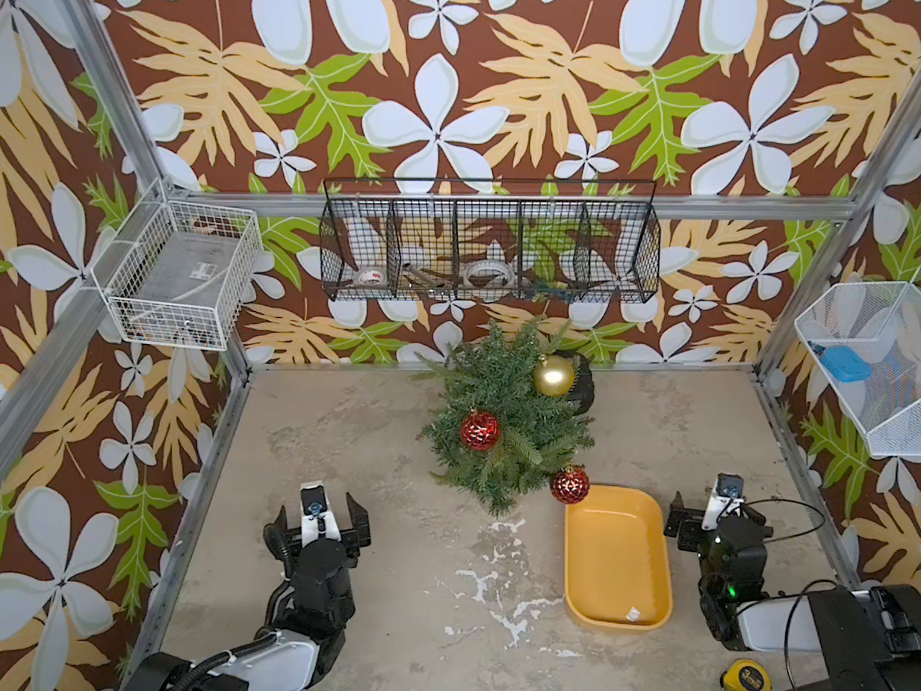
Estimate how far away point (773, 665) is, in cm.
83.5
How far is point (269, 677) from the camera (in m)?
0.547
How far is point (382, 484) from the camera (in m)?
1.039
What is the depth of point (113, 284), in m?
0.771
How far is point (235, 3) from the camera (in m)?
0.734
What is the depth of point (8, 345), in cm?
63.9
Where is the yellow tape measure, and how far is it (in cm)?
(744, 676), 80.3 cm
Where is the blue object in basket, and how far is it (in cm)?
(845, 363), 87.1 cm
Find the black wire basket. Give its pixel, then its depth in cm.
(598, 239), 99.1 cm
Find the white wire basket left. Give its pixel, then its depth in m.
(178, 274), 0.870 m
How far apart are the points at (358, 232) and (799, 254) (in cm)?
83.1
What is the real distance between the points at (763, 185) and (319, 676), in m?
1.028
